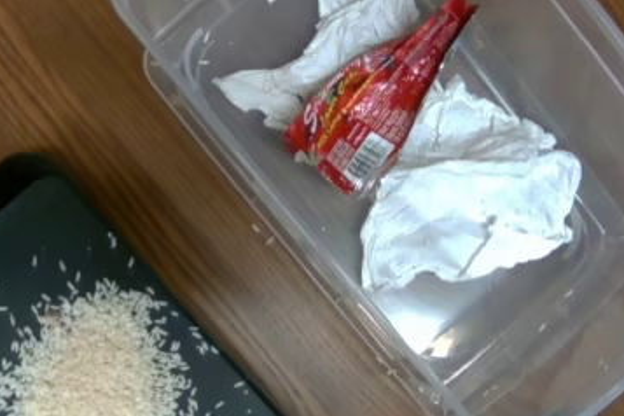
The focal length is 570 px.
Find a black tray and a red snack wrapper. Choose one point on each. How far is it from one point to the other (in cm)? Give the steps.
Black tray: at (20, 236), depth ≈ 35.0 cm
Red snack wrapper: at (350, 130), depth ≈ 34.8 cm
Offset across the image ≈ 21.4 cm
Depth offset = 35.0 − 34.8 = 0.2 cm
Distance = √(offset across the image² + depth offset²) = √(21.4² + 0.2²) = 21.4 cm
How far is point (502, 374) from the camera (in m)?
0.39
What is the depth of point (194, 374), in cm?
36.2
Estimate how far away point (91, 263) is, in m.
0.35
